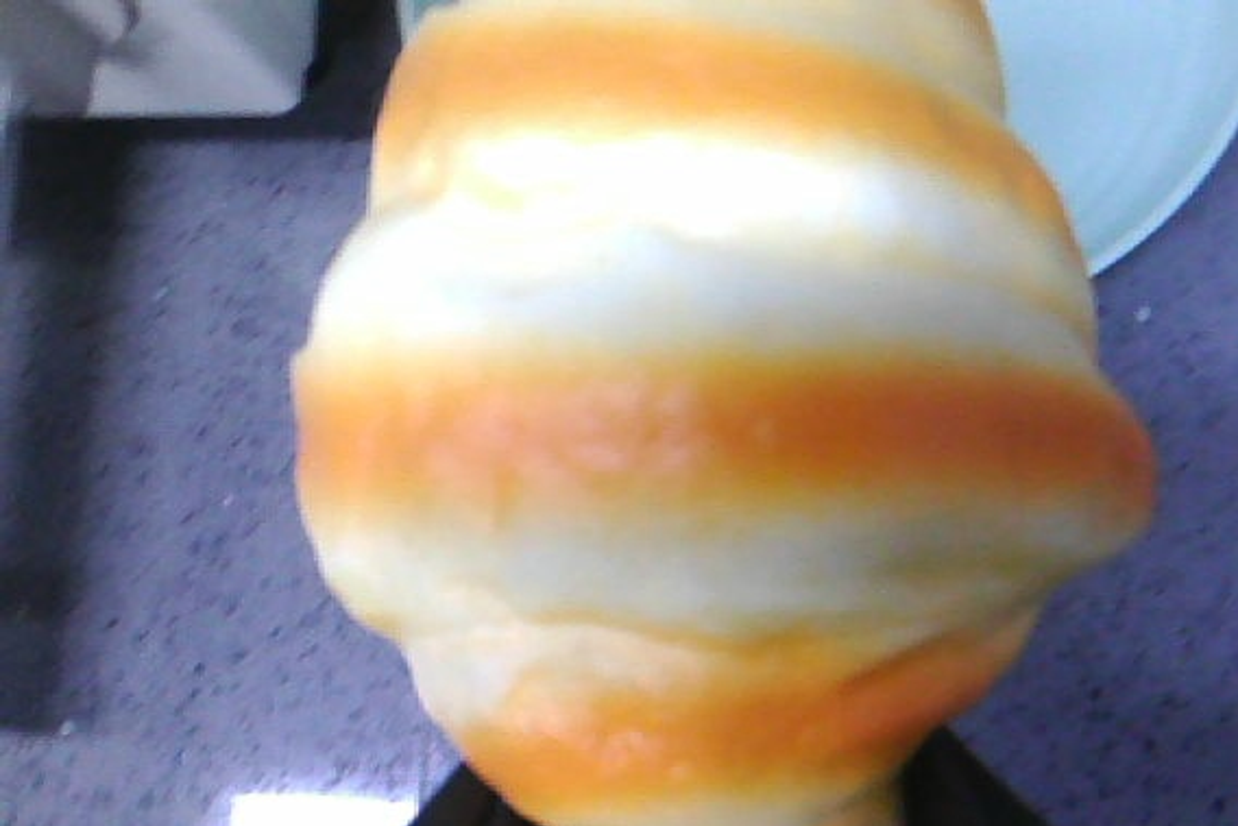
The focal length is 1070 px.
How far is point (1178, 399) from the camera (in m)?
0.25
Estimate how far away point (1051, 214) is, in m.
0.10
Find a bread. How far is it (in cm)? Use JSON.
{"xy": [720, 436], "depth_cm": 7.7}
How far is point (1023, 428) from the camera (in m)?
0.08
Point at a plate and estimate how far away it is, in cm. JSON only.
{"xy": [1130, 92], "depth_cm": 25.4}
